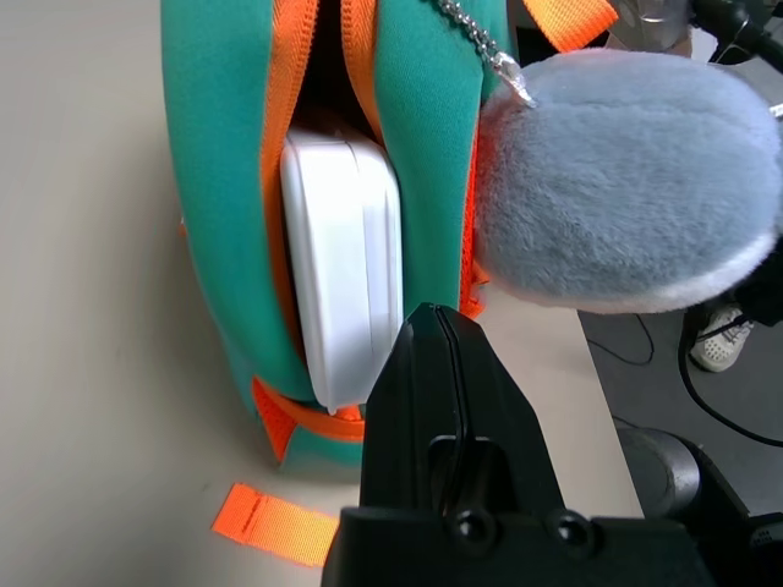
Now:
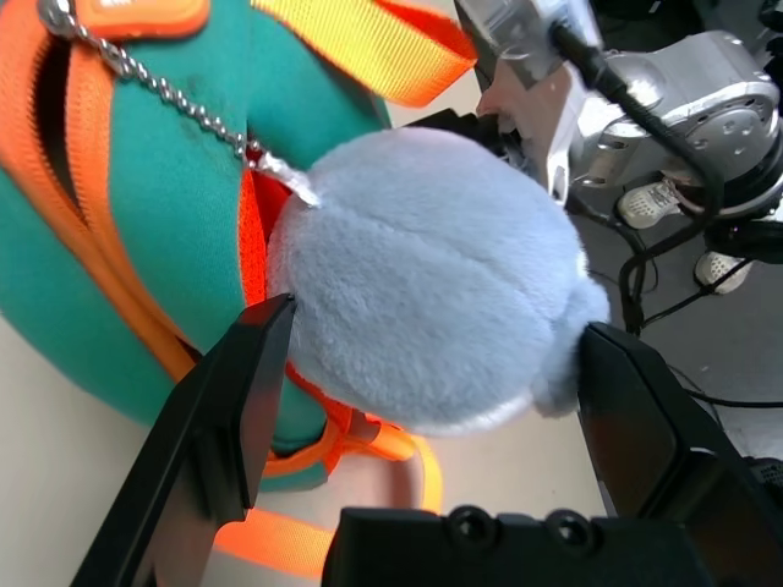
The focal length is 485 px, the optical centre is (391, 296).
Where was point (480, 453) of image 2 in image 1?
hidden
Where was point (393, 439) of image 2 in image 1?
hidden
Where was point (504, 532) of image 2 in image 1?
on the gripper
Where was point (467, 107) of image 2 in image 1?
hidden
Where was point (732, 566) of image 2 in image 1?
on the gripper
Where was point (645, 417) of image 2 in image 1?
on the gripper
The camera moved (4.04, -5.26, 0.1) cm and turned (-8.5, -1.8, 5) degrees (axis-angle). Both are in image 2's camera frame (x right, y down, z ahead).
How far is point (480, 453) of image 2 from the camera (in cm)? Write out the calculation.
Match in image 1: hidden, so can't triangulate
Depth: about 31.9 cm
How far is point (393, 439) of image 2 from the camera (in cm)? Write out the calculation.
Match in image 1: hidden, so can't triangulate
Depth: about 24.7 cm
